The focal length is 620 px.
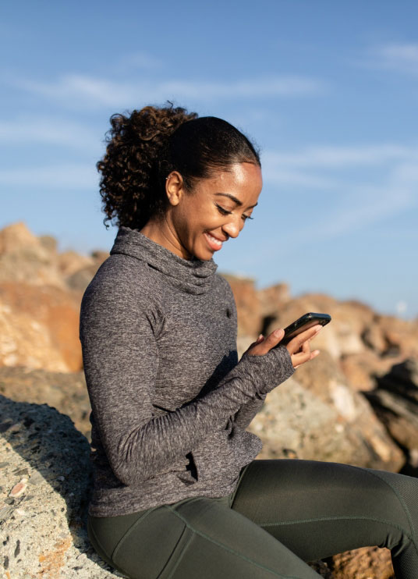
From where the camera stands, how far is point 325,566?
3.05 metres

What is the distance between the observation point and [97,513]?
235 centimetres

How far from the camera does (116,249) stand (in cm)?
264

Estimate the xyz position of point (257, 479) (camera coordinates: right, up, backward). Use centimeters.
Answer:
(21, -82, -267)

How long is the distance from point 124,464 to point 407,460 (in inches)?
237

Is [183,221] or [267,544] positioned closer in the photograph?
[267,544]

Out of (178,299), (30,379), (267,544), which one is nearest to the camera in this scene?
(267,544)

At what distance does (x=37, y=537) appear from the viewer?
97.0 inches

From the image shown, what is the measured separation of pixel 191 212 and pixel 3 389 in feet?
9.40

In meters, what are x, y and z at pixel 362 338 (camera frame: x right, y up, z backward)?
(3.97, -1.26, -16.02)

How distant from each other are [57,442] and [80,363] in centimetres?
421

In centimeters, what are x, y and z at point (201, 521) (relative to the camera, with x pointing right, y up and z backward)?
(-3, -82, -220)

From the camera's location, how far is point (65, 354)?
7039mm

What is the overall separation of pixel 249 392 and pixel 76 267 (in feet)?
43.6

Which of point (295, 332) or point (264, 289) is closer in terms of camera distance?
point (295, 332)

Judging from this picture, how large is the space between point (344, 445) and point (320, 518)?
3926 millimetres

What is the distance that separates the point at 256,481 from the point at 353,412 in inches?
194

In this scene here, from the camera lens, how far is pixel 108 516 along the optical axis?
230cm

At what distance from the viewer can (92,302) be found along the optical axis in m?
2.31

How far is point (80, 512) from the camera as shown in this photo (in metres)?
2.68

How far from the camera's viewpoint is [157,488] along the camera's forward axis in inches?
90.4

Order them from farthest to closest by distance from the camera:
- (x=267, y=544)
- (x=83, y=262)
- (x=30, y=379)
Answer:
(x=83, y=262)
(x=30, y=379)
(x=267, y=544)

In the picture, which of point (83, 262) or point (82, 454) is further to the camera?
point (83, 262)
